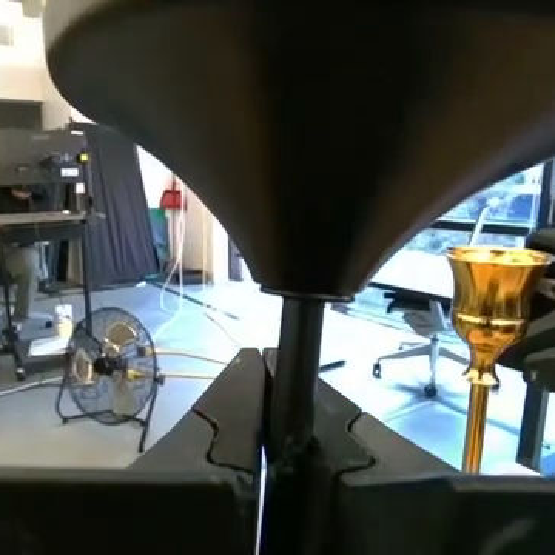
In your own frame, how far and which ways do you need to move to touch the dark stemmed holder located at column 299, row 154?
Options: right by 0.1 cm, up by 4.9 cm, back by 3.2 cm | right by 0.1 cm, down by 4.9 cm, back by 3.2 cm
right by 0.1 cm, up by 4.9 cm, back by 3.2 cm
